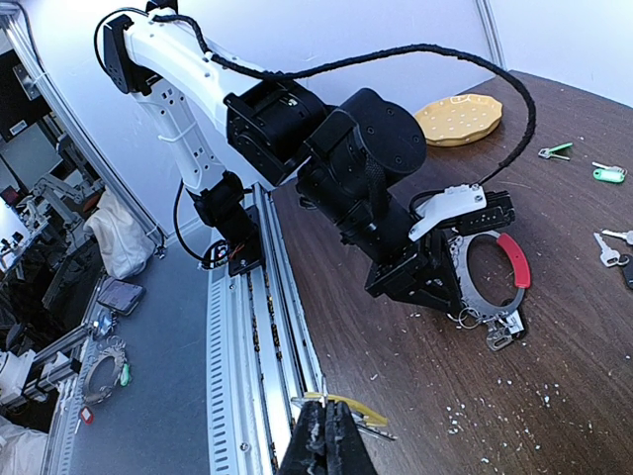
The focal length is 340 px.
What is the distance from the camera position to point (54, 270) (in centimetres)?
331.0

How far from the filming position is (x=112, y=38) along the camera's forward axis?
0.909 feet

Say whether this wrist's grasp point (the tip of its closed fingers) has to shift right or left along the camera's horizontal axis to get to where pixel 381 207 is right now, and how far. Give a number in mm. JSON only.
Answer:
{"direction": "right", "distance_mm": 47}

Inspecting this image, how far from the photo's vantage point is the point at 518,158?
46.3cm

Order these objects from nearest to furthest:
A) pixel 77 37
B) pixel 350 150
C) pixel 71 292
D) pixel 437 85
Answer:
pixel 350 150
pixel 77 37
pixel 437 85
pixel 71 292

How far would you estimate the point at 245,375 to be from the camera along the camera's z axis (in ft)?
1.28

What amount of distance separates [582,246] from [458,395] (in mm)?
223

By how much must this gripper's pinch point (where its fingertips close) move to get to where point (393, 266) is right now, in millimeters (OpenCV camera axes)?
(61, -27, 192)

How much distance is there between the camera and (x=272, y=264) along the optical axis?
21.25 inches

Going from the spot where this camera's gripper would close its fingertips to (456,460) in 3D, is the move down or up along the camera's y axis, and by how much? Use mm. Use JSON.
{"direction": "down", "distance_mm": 137}

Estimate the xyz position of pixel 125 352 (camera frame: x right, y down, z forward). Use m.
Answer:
(-0.368, 0.221, 0.532)

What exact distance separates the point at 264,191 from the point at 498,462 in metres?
0.70

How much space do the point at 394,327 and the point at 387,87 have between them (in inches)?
23.62

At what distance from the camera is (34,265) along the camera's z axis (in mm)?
3015

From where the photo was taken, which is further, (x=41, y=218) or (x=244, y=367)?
(x=41, y=218)

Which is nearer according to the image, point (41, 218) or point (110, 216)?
point (110, 216)

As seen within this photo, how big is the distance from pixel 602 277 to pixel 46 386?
1.04 meters

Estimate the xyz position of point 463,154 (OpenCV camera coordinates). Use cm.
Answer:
(24.5, -13.7, 53.2)

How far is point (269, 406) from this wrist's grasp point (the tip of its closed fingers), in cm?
29.6

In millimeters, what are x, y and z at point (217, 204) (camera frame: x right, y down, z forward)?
(-171, -50, 535)

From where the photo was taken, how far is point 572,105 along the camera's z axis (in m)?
0.49

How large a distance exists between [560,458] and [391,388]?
7.00 inches

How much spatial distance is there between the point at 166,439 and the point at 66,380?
410 mm

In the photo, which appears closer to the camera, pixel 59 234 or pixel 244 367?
pixel 244 367

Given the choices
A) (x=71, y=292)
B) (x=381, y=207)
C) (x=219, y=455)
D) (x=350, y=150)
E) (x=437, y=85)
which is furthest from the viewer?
(x=71, y=292)

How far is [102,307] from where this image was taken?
69.2 cm

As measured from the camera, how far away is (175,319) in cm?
54.0
